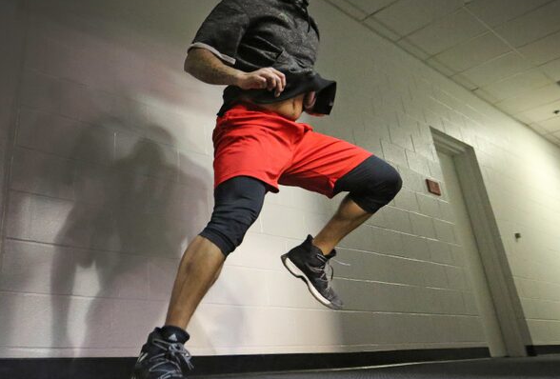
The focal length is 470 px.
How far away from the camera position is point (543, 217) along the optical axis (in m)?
5.64

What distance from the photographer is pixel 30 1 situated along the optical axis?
6.93ft

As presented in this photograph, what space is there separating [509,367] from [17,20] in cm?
259

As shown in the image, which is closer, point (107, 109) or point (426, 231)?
point (107, 109)

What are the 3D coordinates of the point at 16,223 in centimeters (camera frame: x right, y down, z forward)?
(-98, 13, 176)

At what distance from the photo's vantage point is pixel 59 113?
79.2 inches

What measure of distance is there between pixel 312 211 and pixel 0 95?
169 cm

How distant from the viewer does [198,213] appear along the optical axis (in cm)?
230

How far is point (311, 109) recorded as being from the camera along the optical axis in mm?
1686

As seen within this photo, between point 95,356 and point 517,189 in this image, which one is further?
point 517,189

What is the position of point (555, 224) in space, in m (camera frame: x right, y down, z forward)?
(3.48, 0.44, 5.85)

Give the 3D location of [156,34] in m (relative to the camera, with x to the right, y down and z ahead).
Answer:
(-0.66, -0.83, 2.51)

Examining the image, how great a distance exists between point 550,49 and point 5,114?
16.6 feet

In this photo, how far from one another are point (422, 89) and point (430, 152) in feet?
2.49

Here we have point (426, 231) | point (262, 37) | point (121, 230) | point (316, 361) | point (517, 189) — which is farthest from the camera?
point (517, 189)

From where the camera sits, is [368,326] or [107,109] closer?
[107,109]

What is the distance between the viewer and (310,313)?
2.51 meters

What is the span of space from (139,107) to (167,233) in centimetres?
64

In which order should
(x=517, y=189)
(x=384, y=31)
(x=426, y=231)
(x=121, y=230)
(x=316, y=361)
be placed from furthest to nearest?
(x=517, y=189) > (x=384, y=31) > (x=426, y=231) > (x=316, y=361) > (x=121, y=230)

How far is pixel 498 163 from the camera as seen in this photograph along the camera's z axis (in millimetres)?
5219

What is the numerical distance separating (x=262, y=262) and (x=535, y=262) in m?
3.72

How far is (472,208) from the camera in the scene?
4.65 m

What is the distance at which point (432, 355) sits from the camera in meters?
3.07
